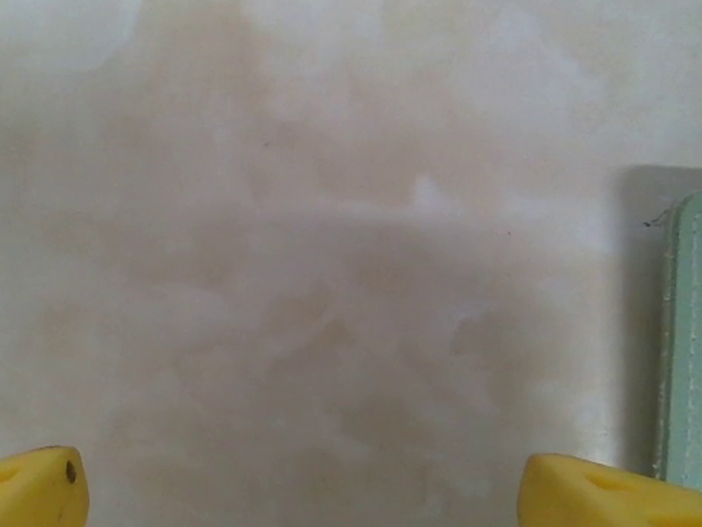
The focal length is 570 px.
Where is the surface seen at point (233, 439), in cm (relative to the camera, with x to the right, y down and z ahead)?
(-2.3, 3.5, 11.0)

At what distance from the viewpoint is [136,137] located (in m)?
0.109

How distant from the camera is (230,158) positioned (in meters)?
0.109

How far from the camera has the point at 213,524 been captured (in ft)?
0.361

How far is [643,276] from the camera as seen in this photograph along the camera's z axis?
0.109 metres

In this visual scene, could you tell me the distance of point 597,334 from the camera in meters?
0.109

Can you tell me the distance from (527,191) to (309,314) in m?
0.047

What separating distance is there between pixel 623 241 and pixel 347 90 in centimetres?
5.8

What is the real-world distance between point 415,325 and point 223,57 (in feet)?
0.209

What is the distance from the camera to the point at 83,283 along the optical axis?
0.110m

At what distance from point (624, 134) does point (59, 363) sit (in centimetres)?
11.7

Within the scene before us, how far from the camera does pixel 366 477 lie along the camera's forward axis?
0.110 m

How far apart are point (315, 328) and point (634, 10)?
0.271 ft

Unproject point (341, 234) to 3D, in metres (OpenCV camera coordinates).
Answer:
(-0.002, -0.005, 0.109)

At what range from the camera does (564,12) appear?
108 mm

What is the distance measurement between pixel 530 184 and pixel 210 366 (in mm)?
70

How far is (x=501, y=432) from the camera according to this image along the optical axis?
110 mm

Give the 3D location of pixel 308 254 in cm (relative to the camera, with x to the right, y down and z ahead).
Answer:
(-0.8, -0.2, 10.9)
